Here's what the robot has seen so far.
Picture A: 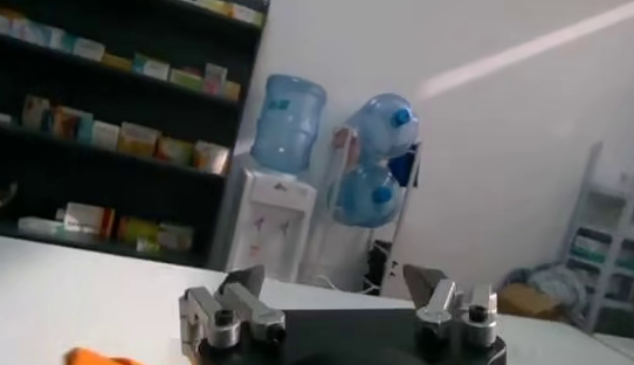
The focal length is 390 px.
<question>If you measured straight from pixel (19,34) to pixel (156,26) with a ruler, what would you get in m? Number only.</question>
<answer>0.50</answer>
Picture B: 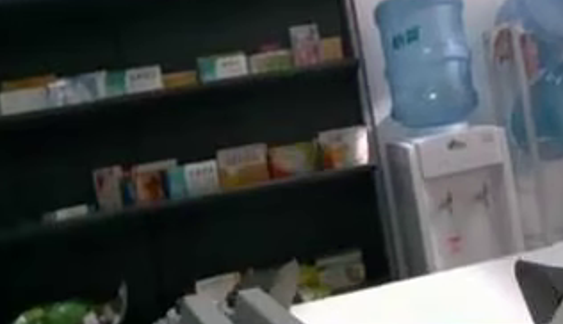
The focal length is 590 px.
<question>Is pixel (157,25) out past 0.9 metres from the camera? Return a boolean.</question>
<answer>True</answer>
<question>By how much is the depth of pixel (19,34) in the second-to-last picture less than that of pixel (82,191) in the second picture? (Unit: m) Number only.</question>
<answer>0.57</answer>
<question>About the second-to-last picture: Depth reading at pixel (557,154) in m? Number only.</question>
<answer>2.37</answer>
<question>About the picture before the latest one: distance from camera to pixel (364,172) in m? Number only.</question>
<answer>1.75</answer>
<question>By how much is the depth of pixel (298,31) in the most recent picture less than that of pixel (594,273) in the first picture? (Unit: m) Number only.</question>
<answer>0.62</answer>
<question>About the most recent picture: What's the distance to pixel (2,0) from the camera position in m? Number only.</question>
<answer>1.72</answer>
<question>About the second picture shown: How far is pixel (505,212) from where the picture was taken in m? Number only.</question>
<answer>1.62</answer>
